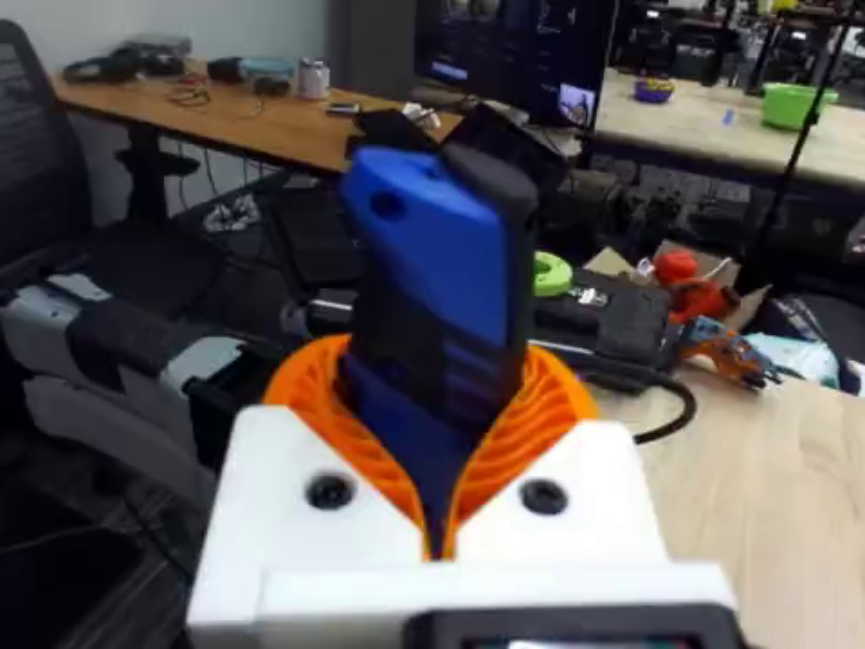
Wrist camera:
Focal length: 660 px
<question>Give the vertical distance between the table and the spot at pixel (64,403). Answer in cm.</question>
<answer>approx. 11.9 cm</answer>
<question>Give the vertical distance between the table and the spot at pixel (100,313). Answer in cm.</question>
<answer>approx. 19.0 cm</answer>
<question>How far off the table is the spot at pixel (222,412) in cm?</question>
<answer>approx. 18.5 cm</answer>
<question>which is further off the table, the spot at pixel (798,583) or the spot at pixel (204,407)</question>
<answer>the spot at pixel (204,407)</answer>
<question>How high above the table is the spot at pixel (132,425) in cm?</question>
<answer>approx. 12.7 cm</answer>
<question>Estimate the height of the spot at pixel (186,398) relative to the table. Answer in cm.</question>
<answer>approx. 17.9 cm</answer>
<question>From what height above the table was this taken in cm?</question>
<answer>approx. 43.6 cm</answer>
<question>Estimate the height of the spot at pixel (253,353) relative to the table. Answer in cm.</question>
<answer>approx. 19.1 cm</answer>
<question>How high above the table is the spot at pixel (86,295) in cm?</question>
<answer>approx. 19.0 cm</answer>
